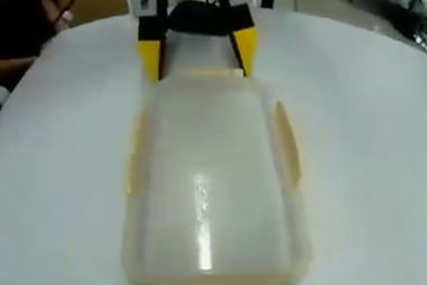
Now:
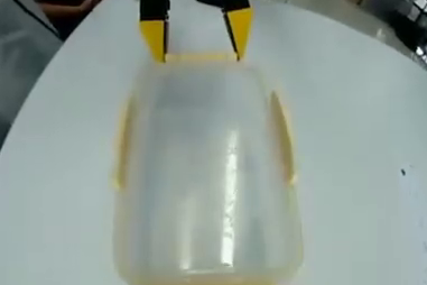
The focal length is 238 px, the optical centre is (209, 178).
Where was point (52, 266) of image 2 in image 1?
out of view
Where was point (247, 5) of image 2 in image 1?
moved
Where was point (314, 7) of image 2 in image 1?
[309, 13]
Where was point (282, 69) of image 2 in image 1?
[344, 155]
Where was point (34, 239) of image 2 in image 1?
out of view
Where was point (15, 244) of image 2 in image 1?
out of view
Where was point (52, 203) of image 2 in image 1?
out of view
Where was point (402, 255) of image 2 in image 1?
out of view
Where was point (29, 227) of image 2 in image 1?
out of view
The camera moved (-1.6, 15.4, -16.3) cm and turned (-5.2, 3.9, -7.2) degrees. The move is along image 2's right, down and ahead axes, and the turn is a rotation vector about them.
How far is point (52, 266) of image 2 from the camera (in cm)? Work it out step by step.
In image 1: out of view, so can't triangulate
Depth by eye ≈ 18.2 cm
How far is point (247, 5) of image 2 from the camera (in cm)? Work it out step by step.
In image 1: it moved, so can't triangulate
Depth by eye ≈ 15.4 cm
